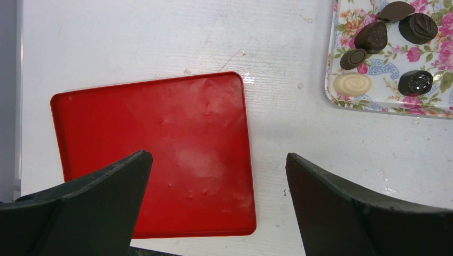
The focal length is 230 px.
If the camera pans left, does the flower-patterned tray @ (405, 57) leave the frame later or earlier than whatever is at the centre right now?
Earlier.
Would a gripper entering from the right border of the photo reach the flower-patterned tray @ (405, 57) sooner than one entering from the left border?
Yes.
